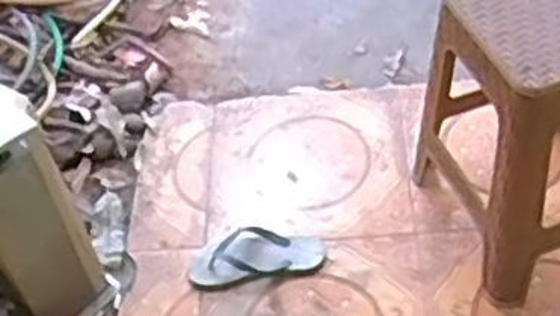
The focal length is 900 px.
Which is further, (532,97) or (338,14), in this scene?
(338,14)

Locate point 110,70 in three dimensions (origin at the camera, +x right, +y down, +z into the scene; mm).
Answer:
(-380, -197, 2024)

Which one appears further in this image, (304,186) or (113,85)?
(113,85)

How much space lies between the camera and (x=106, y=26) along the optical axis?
2.143 meters

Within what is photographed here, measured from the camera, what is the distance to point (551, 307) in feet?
5.014

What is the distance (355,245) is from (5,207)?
622 mm

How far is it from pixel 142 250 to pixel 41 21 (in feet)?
2.267

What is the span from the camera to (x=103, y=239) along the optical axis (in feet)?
5.641

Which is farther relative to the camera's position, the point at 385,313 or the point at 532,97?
the point at 385,313

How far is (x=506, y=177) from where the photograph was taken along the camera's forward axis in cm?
137.3

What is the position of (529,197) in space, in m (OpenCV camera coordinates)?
(0.387, 0.061, 1.403)

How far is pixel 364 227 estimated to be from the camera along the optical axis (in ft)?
5.564

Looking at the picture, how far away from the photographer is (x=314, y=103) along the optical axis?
1.905 meters

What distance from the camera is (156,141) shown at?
1882 mm

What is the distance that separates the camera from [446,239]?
1.645 meters

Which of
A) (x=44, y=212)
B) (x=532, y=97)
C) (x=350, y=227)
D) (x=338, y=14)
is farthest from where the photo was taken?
(x=338, y=14)

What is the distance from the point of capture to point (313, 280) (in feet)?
5.296

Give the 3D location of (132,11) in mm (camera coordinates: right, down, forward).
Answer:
(-362, -359, 2198)

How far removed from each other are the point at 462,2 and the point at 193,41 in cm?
89.3

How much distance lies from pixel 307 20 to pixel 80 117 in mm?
577

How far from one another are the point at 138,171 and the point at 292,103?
0.353 m

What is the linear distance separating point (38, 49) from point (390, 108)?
0.804 metres

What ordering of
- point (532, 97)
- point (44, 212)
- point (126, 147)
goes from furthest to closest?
point (126, 147)
point (44, 212)
point (532, 97)
